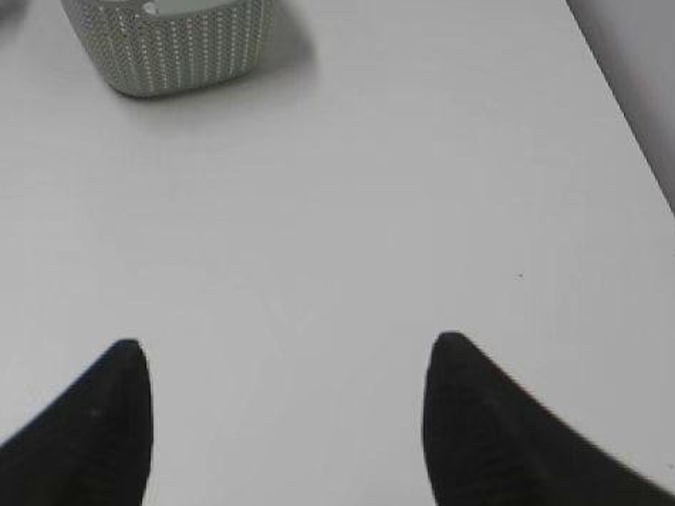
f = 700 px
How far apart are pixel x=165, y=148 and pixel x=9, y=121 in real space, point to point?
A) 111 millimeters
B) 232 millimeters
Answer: A
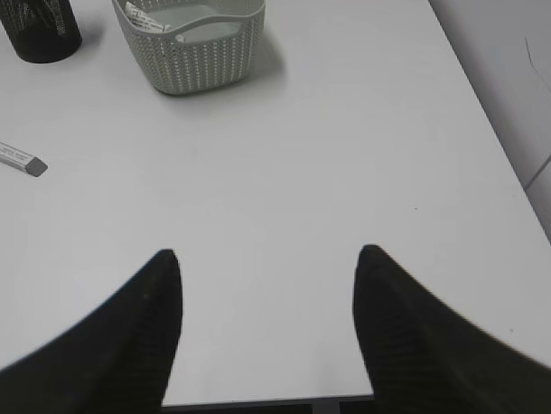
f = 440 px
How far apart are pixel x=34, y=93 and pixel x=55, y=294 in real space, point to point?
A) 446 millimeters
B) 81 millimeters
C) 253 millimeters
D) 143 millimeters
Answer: C
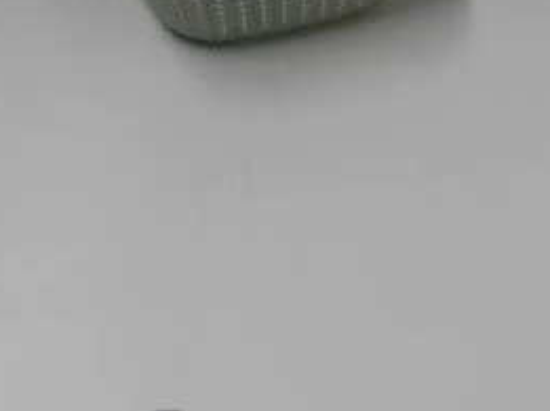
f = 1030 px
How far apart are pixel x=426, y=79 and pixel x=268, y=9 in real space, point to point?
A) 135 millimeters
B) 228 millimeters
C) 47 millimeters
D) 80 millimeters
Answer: D
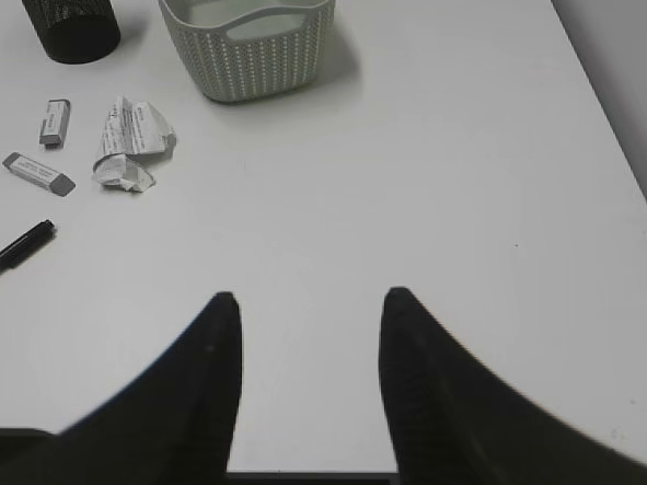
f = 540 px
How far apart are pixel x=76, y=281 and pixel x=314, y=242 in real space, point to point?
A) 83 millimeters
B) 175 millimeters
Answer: B
